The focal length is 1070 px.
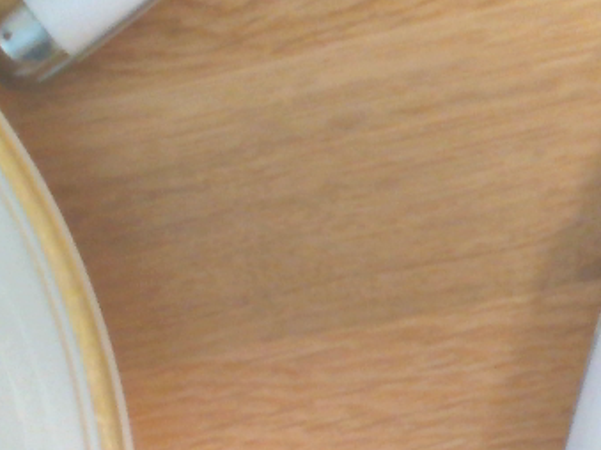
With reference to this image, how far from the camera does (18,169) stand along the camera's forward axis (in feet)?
0.534

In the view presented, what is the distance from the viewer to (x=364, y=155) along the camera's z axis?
0.180 meters

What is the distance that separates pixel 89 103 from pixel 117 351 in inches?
1.69

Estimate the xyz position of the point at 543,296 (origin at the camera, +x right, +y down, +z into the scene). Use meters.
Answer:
(0.040, 0.012, 0.174)

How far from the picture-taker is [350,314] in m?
0.177

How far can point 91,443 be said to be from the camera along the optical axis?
0.511ft

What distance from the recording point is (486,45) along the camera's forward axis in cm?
18.0

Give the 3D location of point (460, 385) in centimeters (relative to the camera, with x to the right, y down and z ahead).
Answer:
(2.6, 2.6, 17.4)

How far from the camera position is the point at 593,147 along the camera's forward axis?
176mm

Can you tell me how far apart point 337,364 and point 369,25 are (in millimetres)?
57

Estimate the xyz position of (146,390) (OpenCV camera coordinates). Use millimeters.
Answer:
(-26, 28, 179)

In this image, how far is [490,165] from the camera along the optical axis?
0.178 metres

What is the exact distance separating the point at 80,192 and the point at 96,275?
1.5 centimetres

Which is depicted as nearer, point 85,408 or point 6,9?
point 85,408

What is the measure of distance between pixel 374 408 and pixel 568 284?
0.123ft

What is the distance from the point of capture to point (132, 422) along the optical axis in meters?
0.179

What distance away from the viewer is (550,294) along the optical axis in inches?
6.85

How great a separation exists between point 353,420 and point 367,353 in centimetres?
1.1

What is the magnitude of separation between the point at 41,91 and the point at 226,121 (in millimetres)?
32
